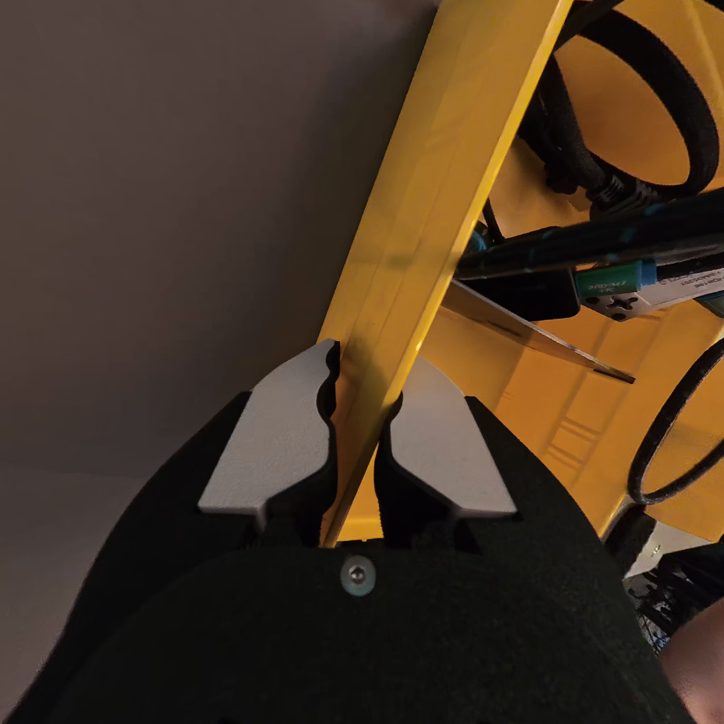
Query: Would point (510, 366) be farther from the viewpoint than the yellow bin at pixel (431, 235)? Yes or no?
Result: Yes
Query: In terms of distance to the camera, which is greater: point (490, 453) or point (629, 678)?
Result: Point (490, 453)
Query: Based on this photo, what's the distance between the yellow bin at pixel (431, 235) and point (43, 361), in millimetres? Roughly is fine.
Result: 167 mm
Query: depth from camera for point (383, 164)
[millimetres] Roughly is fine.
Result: 155 mm
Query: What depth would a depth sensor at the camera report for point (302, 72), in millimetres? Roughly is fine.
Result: 137 mm
